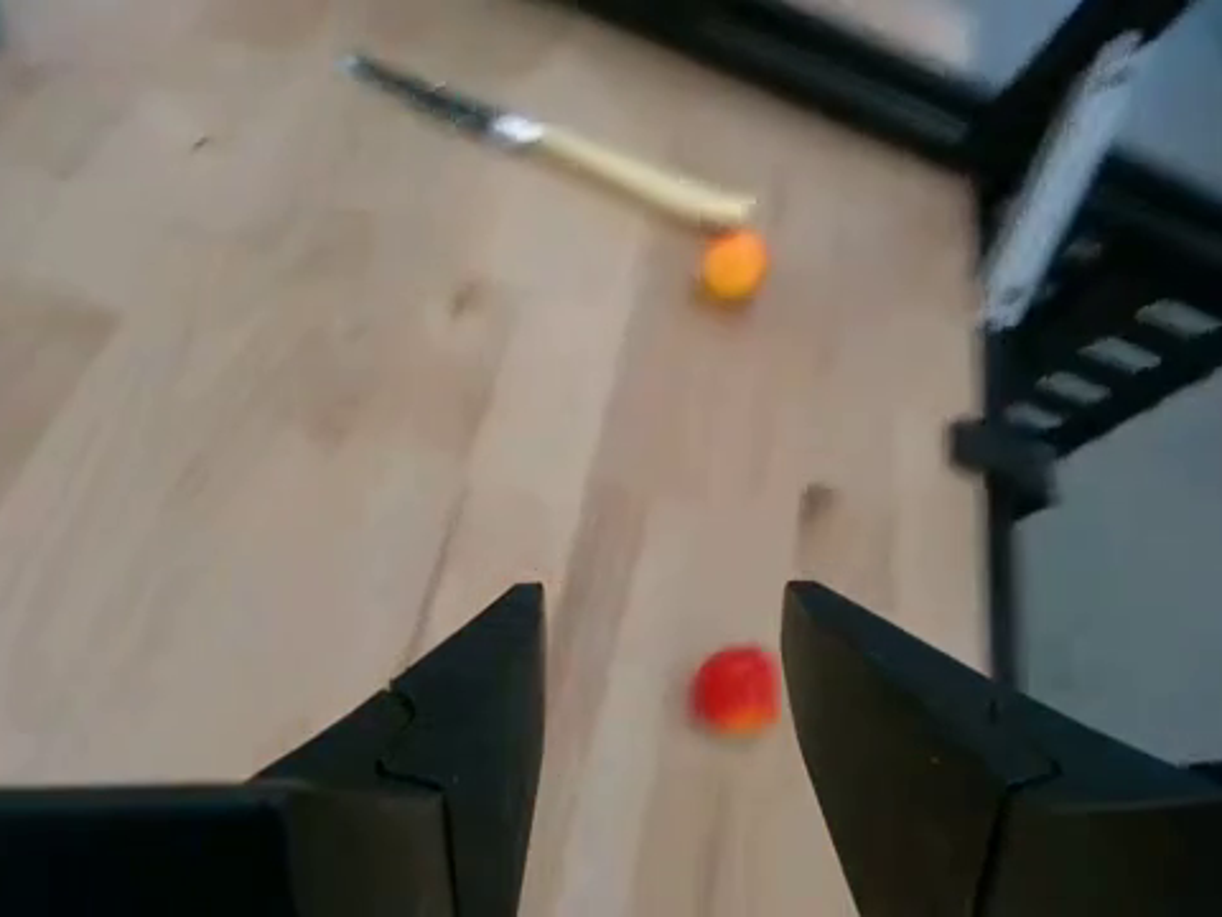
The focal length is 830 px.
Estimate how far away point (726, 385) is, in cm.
37.3
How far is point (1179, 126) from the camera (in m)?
2.332
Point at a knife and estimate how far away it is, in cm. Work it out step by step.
Pixel: (706, 205)
Opposite edges: (348, 73), (747, 219)
Size in the image = √((747 − 348)² + (219 − 73)²) = 425 px
Actual size ≈ 20.6 cm
Distance from the camera = focal length × actual size / size in the image = 830 × 20.6 / 425 = 40.2 cm
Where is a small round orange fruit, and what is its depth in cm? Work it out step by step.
Pixel: (739, 258)
Opposite edges: (734, 233), (734, 301)
Size in the image = 301 − 233 = 68 px
Actual size ≈ 3.2 cm
Distance from the camera = focal length × actual size / size in the image = 830 × 3.2 / 68 = 39.1 cm
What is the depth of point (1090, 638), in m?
1.502
